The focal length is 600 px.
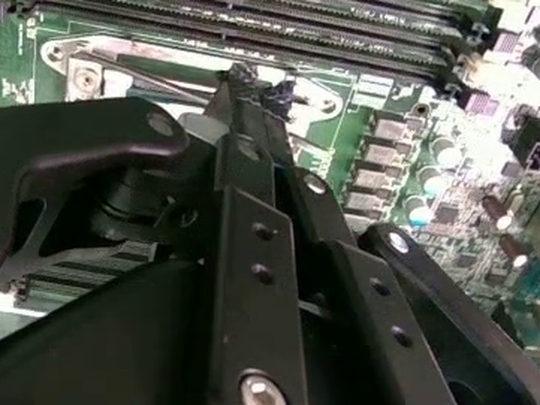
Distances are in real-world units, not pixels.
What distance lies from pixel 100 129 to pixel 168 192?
18 mm

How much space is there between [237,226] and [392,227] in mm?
50

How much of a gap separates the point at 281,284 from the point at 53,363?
0.033 m

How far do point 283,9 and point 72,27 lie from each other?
6.8 cm

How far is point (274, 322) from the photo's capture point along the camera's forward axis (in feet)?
0.250

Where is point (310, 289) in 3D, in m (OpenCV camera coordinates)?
(0.006, 0.014, 0.104)

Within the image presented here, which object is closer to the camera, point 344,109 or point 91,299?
point 91,299

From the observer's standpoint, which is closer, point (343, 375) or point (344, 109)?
point (343, 375)

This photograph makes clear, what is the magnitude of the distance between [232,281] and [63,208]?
4.1 centimetres

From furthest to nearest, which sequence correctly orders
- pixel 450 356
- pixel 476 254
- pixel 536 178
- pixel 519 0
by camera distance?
pixel 476 254 > pixel 536 178 > pixel 519 0 > pixel 450 356

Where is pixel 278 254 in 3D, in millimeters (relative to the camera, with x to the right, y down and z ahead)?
(1, 8, 90)

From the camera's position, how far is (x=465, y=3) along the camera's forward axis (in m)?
0.185

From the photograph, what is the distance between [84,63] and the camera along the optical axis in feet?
0.603

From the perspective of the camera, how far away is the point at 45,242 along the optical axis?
0.317 feet

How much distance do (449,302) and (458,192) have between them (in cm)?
12.6

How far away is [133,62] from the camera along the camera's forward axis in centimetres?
18.9

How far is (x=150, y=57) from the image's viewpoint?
18.8cm

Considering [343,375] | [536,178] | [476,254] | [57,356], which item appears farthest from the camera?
[476,254]

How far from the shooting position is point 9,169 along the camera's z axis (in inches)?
3.13

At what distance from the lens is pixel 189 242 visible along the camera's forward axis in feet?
0.334

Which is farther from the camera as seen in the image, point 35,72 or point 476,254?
point 476,254

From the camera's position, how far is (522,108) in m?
0.211

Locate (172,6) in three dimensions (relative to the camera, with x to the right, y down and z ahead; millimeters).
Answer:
(-30, -61, 179)
